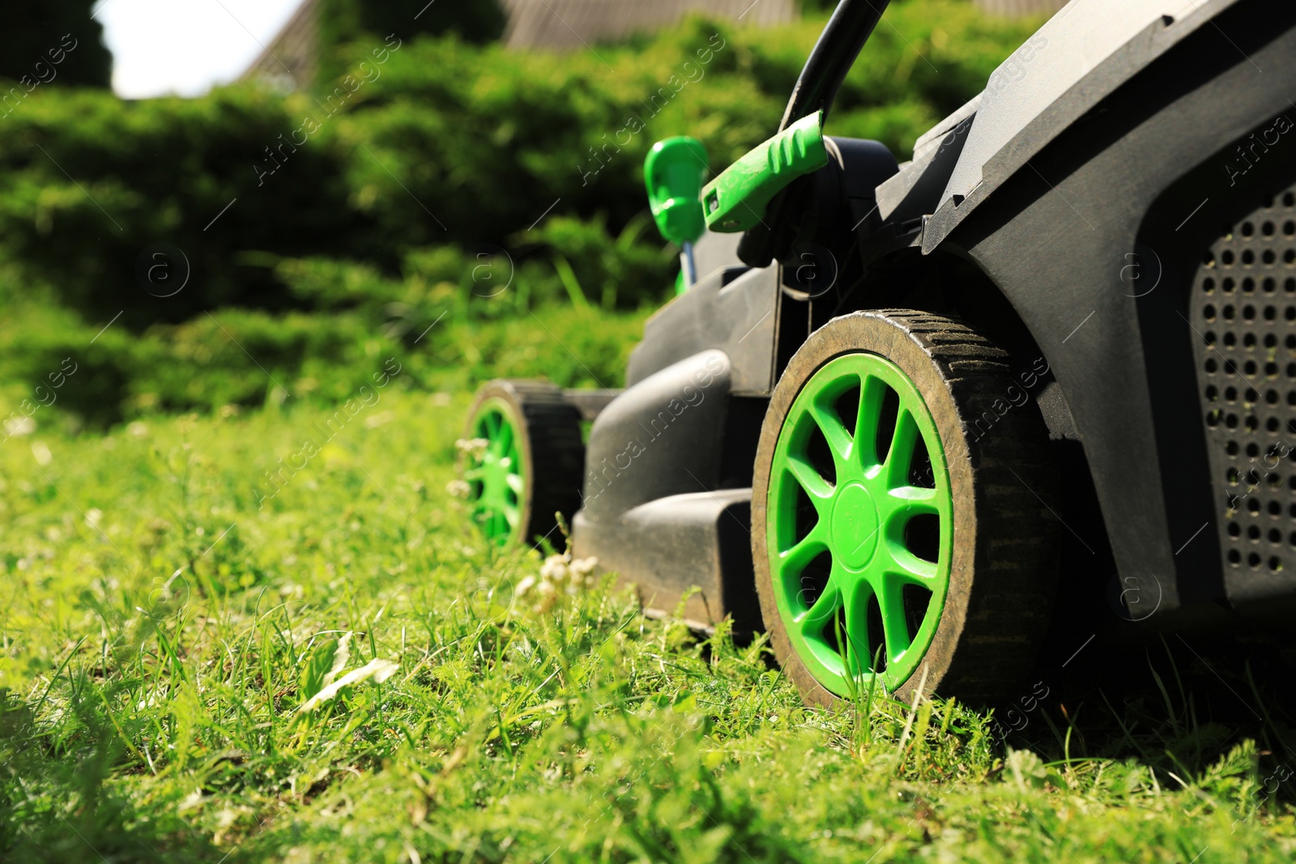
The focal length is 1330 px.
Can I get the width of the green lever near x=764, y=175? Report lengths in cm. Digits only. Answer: 2.7
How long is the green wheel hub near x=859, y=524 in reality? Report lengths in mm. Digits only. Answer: 173
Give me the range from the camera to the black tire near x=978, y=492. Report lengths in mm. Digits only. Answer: 603
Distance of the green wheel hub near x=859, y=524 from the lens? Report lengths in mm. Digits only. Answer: 678
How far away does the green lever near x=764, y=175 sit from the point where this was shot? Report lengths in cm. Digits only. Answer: 71.8
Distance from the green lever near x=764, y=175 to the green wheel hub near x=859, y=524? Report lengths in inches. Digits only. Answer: 7.7
